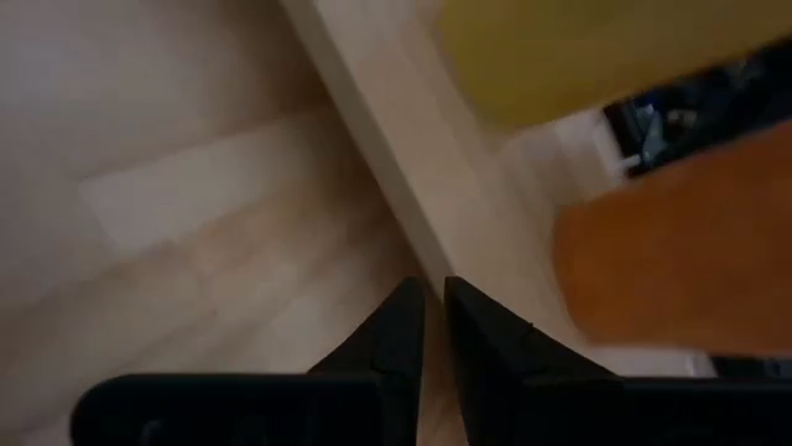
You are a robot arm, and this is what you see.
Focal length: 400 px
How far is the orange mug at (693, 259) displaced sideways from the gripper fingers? 9.5 cm right.
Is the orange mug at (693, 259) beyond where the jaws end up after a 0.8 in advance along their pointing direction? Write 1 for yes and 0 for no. 1
